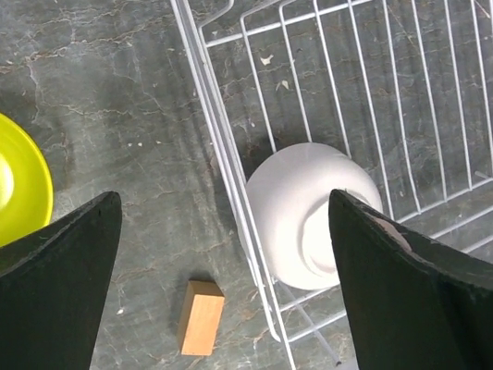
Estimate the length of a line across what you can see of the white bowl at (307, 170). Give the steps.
Physical size ~ 9.5 cm
Opposite edges: (270, 270), (340, 152)
Size in pixels = sqrt((340 - 270)**2 + (270 - 152)**2) = 137 px
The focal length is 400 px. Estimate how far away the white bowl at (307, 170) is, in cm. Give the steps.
Depth = focal length * physical size / size in pixels = 400 * 9.5 / 137 = 27.7 cm
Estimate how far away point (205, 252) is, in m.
0.325
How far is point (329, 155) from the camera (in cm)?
28.2
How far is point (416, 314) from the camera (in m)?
0.078
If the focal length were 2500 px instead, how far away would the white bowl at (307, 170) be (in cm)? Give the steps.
Depth = focal length * physical size / size in pixels = 2500 * 9.5 / 137 = 173.4 cm
